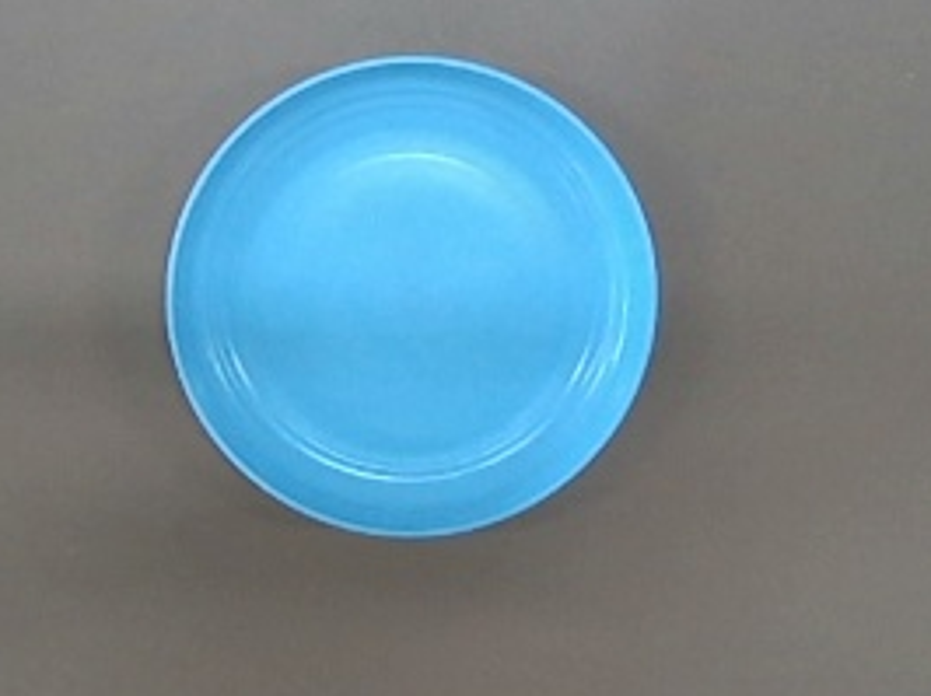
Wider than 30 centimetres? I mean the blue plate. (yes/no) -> no
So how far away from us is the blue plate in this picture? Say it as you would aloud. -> fifty-six centimetres
